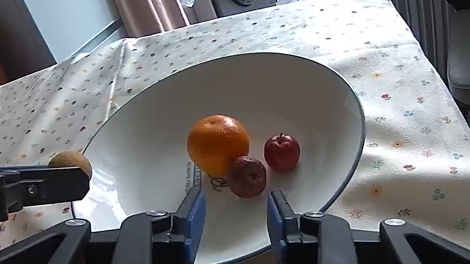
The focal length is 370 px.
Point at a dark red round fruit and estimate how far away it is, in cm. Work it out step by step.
Pixel: (282, 149)
Edge pixels: (282, 134), (282, 171)
Apparent size = 171 − 134 = 37 px
Physical size ≈ 2.4 cm
Depth = focal length × physical size ÷ apparent size = 370 × 2.4 ÷ 37 = 24.0 cm
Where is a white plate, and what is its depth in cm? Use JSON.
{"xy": [142, 165], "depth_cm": 28.6}
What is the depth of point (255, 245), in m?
0.189
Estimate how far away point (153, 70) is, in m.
0.443
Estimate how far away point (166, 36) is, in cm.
52.1
